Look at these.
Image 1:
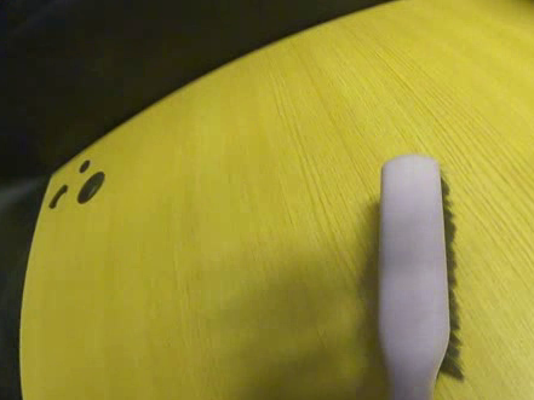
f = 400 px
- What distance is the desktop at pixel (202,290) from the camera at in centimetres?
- I'd say 26.7 cm.
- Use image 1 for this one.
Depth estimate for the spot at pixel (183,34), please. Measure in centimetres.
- The camera is 40.2 cm from the spot at pixel (183,34).
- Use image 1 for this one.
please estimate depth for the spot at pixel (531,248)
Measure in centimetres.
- It's about 18.0 cm away.
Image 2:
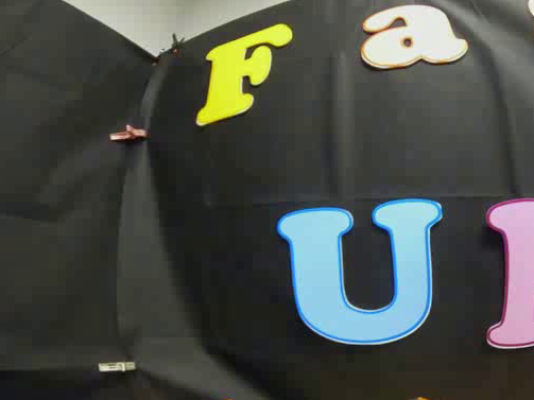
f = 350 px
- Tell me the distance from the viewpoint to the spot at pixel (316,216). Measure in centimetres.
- The camera is 65.6 cm from the spot at pixel (316,216).
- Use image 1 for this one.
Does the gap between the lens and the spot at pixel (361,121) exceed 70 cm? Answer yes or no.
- No.
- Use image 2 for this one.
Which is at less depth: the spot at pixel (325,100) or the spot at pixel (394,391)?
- I'd say the spot at pixel (394,391).
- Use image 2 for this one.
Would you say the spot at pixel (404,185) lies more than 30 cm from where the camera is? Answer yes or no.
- Yes.
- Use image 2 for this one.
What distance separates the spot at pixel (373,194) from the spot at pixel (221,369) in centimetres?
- I'd say 59.5 cm.
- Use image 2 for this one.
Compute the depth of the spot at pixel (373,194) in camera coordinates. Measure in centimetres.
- 60.9 cm, roughly.
